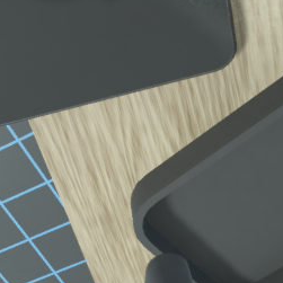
Euclidean distance the spot at pixel (x=128, y=282) to the phone near (x=52, y=21) (inches)	6.4
the spot at pixel (x=128, y=282) range from camera (inches)	12.0
farther object (the spot at pixel (x=27, y=152) | the spot at pixel (x=51, y=21))	spot at pixel (x=27, y=152)
deeper object, the phone near (x=52, y=21) vs the spot at pixel (x=133, y=155)	spot at pixel (x=133, y=155)
depth reading for the spot at pixel (x=279, y=152) (inches)	10.4
